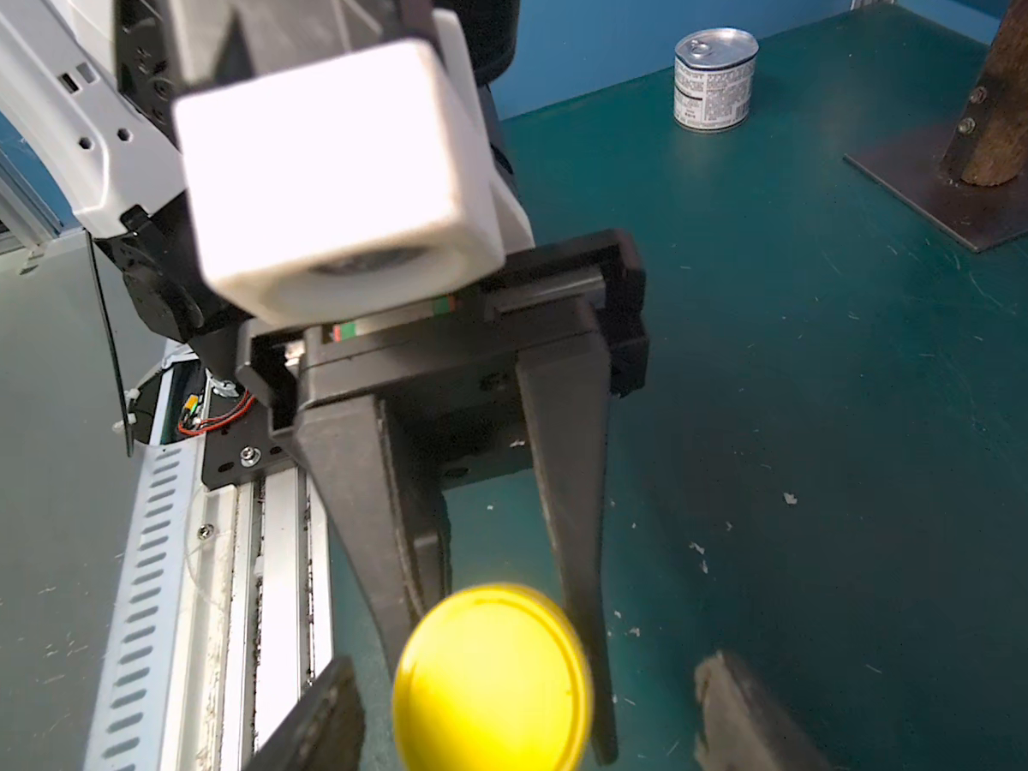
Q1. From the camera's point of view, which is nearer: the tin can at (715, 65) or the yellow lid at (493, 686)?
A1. The yellow lid.

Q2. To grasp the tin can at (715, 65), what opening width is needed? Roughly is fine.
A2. 7 centimetres.

